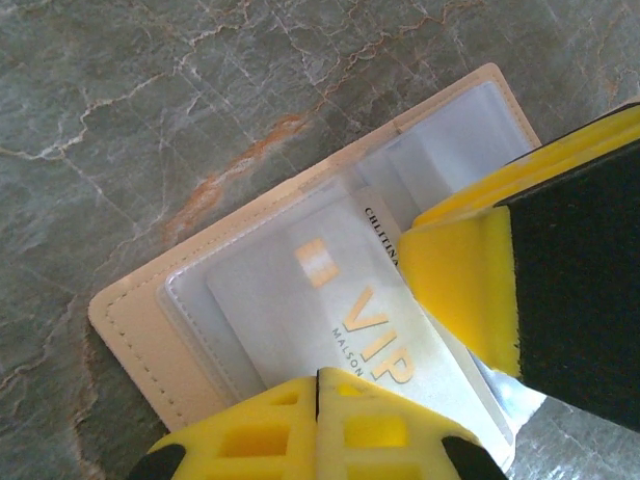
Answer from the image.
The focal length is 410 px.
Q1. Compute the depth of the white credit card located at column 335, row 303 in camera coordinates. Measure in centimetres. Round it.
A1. Roughly 11 cm from the viewpoint.

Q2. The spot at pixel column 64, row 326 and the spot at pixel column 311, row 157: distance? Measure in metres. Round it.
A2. I get 0.07 m.

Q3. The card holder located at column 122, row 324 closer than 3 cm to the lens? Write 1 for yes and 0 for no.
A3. 0

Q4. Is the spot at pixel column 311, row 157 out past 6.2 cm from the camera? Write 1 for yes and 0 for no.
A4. 1

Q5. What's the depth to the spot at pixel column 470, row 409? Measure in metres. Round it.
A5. About 0.12 m from the camera.

